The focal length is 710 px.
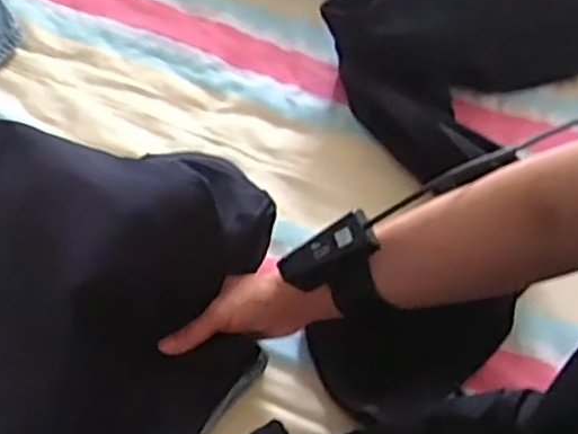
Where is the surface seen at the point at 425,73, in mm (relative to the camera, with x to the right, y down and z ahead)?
(140, -150, 794)

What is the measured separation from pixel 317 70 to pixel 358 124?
102mm

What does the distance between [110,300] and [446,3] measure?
0.492 meters

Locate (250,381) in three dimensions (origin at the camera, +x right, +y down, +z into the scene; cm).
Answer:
(-3.4, 14.2, 60.6)

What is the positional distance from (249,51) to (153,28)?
12.0 centimetres

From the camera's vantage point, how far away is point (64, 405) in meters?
0.501

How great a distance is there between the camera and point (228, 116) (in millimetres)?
803

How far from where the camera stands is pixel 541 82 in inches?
33.97

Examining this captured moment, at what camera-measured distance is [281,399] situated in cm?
60.2

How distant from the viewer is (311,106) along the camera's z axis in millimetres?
831

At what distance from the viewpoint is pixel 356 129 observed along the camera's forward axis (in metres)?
0.808

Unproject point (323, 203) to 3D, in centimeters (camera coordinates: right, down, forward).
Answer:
(3.3, -1.3, 74.3)

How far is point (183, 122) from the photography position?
79.0 cm

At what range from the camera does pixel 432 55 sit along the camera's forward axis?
2.607 feet

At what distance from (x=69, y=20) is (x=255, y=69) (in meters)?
0.237

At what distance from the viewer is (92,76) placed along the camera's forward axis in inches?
31.72
